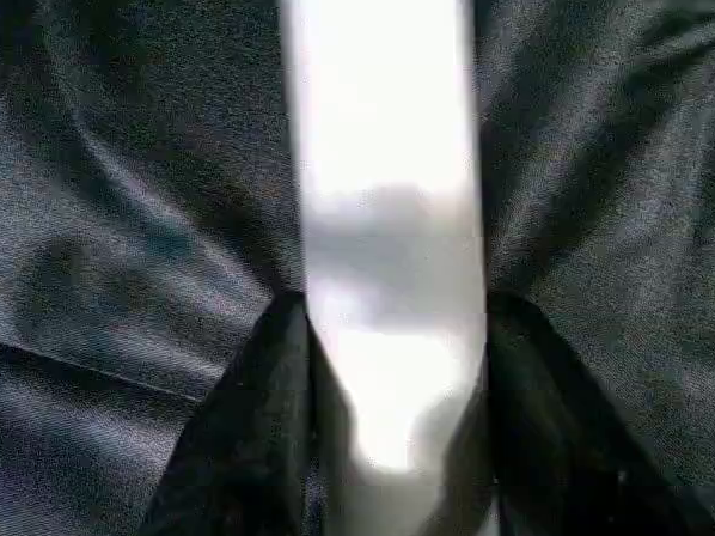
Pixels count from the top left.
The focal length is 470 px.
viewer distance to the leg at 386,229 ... 0.087m
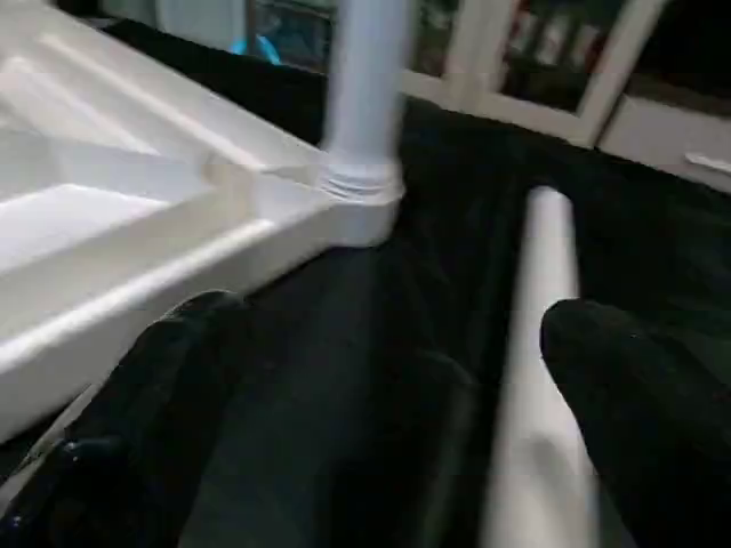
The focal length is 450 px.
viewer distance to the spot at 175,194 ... 0.295m
